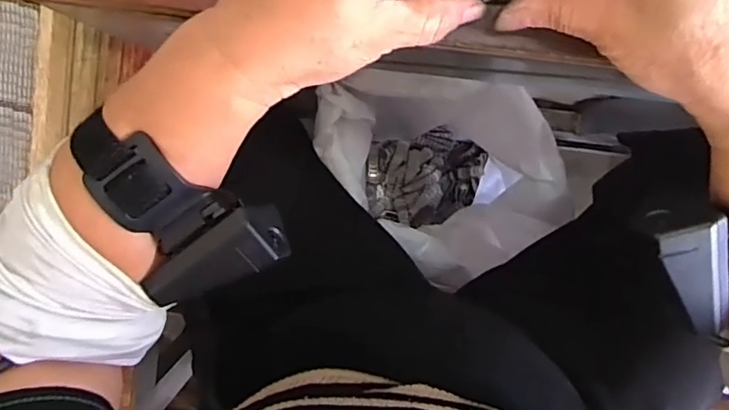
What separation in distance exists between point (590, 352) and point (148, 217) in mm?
379

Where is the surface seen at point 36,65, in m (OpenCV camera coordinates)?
(-0.240, -0.102, 0.402)

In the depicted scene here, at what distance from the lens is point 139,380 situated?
21.11 inches

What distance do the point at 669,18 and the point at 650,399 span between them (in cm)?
33.7

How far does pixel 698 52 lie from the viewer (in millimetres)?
205

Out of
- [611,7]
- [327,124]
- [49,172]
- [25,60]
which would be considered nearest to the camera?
[611,7]

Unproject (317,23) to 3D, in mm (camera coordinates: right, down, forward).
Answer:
(-18, -70, 212)

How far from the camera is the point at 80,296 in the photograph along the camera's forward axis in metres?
0.257

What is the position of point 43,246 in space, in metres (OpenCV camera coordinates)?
(-0.144, 0.019, 0.246)

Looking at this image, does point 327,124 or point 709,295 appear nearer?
point 709,295

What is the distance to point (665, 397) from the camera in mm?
426

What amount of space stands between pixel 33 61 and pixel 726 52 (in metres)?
0.430

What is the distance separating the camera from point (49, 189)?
243 mm

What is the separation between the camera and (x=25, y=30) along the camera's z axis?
0.400 metres

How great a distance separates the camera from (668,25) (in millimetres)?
205

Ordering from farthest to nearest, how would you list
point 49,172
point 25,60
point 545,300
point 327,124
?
point 327,124 → point 545,300 → point 25,60 → point 49,172

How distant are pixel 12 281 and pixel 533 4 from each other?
26.1 centimetres

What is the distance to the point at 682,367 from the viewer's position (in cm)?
42.0

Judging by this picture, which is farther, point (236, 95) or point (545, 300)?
point (545, 300)

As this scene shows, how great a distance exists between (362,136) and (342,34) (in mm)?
433

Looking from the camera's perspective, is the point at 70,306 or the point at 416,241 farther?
the point at 416,241

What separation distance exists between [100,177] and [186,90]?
55 mm

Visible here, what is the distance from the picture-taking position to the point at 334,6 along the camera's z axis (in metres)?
0.211
